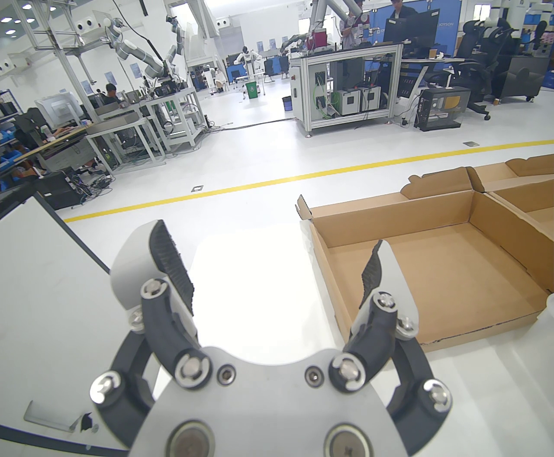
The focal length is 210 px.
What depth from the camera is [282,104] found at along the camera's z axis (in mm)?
4571

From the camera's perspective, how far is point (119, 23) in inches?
98.43

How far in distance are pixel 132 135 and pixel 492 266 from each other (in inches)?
174.44

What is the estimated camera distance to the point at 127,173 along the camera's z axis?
305.2 cm

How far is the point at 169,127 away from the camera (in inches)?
132.70

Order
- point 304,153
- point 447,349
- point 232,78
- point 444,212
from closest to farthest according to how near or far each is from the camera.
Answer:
point 447,349 < point 444,212 < point 304,153 < point 232,78

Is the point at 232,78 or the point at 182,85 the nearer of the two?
the point at 182,85

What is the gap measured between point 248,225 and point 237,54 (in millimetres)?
6493

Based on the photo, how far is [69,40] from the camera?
2851mm

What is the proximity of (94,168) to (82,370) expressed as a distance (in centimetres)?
410.9

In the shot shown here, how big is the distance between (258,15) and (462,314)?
747.8 centimetres

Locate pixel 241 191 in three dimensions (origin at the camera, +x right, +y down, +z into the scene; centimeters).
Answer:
(-28.4, -40.0, 208.5)

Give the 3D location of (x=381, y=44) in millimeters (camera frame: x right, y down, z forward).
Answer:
(1341, -2262, 2339)

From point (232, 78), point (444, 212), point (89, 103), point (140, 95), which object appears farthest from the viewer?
point (232, 78)

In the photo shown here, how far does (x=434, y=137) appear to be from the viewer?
7.344ft

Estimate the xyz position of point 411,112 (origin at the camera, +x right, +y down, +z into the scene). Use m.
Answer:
(1.885, -1.583, 2.653)

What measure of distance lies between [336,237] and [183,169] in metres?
2.853

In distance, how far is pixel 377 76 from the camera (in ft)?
9.278

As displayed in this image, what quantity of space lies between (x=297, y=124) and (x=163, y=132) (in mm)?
2130

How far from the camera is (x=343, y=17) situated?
2594mm

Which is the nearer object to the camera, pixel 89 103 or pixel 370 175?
pixel 370 175

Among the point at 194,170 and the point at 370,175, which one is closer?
the point at 370,175

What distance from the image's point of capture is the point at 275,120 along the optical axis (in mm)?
3745
